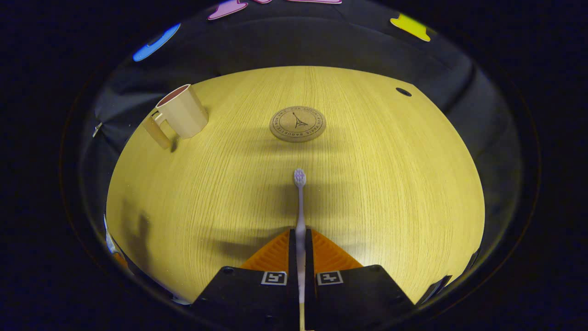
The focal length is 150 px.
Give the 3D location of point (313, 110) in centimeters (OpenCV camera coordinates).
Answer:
(3.3, -12.0, 24.4)

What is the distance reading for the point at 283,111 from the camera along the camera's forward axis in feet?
0.810

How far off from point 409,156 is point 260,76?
433mm

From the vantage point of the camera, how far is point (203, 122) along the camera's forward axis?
0.764 feet

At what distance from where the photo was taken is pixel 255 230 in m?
0.148

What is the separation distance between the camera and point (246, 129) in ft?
0.745

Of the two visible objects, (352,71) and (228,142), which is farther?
(352,71)

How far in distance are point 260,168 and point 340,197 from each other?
108 millimetres

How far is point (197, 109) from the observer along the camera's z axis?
0.205 metres

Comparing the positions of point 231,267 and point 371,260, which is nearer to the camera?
point 231,267

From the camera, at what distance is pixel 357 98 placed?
0.873 feet

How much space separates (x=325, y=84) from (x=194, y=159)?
33.6cm

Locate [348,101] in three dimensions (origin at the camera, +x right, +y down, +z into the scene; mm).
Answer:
(109, -156, 258)

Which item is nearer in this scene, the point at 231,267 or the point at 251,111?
the point at 231,267

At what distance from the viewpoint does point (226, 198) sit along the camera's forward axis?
168mm

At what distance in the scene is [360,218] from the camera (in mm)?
149

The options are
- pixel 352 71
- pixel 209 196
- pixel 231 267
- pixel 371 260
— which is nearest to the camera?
pixel 231 267

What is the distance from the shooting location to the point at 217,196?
0.169 meters

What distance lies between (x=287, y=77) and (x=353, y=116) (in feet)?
0.762

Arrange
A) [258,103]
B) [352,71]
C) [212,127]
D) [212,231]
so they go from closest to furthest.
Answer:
[212,231], [212,127], [258,103], [352,71]

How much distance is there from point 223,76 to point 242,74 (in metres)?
0.100

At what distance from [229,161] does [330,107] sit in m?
0.204

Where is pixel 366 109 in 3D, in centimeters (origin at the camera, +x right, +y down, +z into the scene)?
(14.0, -13.4, 24.5)
